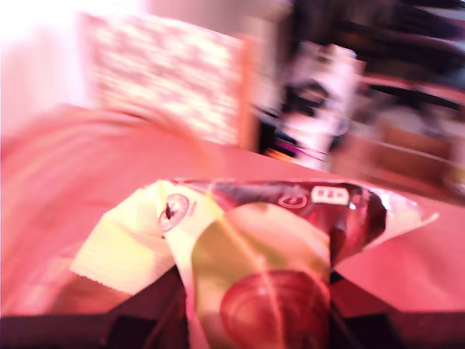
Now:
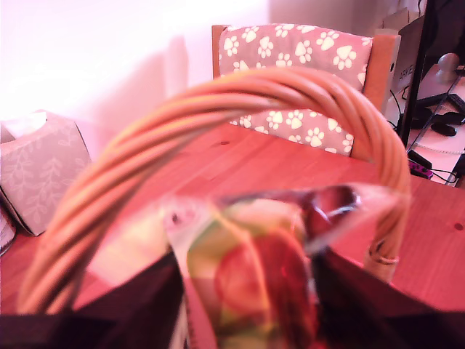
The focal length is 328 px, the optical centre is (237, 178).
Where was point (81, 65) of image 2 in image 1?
out of view
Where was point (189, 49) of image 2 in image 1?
[58, 36]
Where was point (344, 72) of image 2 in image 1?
[218, 70]
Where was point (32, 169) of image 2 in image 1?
out of view
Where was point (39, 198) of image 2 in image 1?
out of view
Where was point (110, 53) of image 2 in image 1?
out of view
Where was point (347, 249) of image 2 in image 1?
hidden
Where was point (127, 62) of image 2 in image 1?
out of view
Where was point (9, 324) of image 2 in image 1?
on the gripper
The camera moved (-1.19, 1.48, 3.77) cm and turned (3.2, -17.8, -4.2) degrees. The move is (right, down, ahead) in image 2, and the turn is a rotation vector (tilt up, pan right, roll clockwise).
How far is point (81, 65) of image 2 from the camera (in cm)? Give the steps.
Same point in image 1: out of view, so can't triangulate
Depth ≈ 52.6 cm
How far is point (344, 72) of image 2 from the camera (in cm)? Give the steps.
Same point in image 1: (218, 70)
Lens distortion: small
Without the rotation = (218, 70) rotated by (-3.2, 17.8, 4.2) degrees = (329, 89)
Shift in y = 89 - 72 = 17 px
Pixels from centre = 89 - 178 = -89 px
Depth = (focal length * move down - pixels from centre * move ahead) / shift = (328 * 1.48 - (-89) * 3.77) / 17 = (485.44 - (-335.53)) / 17 = 820.97 / 17 = 48.3 cm
